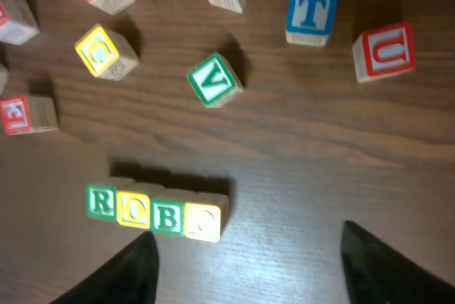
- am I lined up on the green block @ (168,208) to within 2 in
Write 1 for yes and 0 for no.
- 0
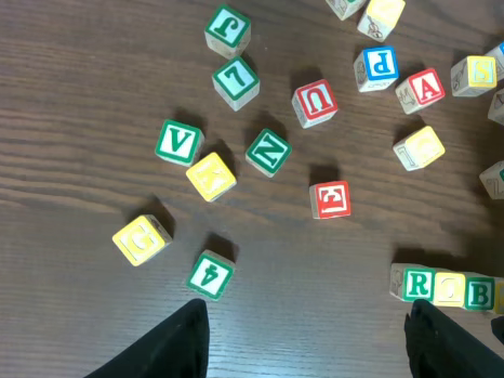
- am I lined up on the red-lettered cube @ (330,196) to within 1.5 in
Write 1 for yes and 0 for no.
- 0
